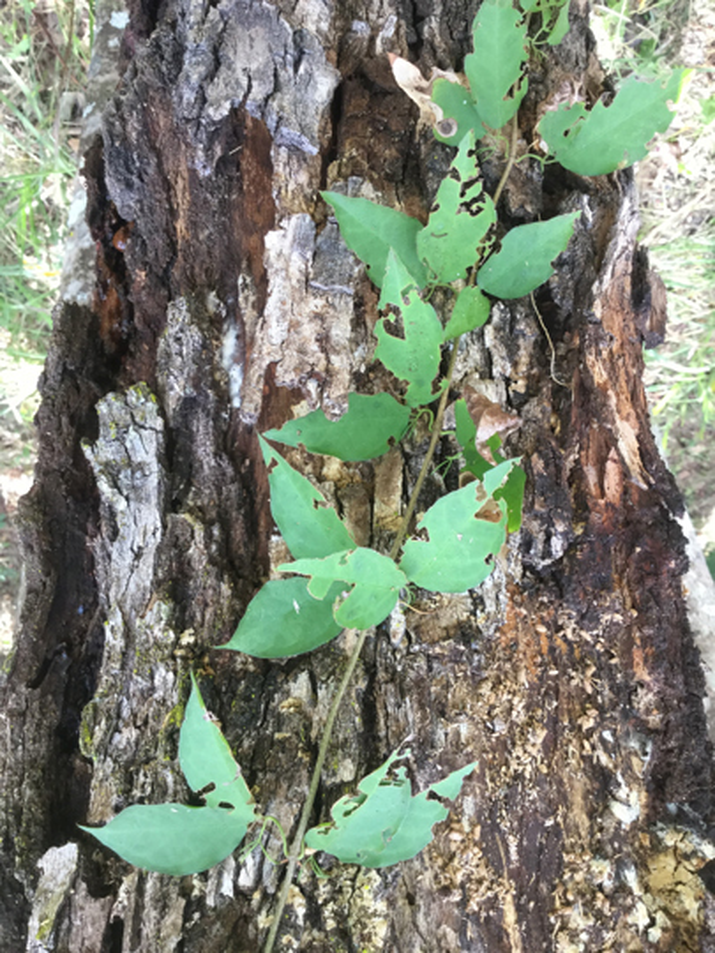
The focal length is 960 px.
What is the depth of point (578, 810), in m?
0.449
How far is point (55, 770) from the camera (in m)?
0.503
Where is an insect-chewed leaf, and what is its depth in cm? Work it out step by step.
Position in the image: (385, 817)
Edge pixels: (313, 849), (475, 766)
Size in pixels = √((475 - 313)² + (849 - 766)²) = 182 px
Real size ≈ 7.5 cm
Depth = focal length × real size / size in pixels = 960 × 7.5 / 182 = 39.6 cm
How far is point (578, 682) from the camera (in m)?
0.466
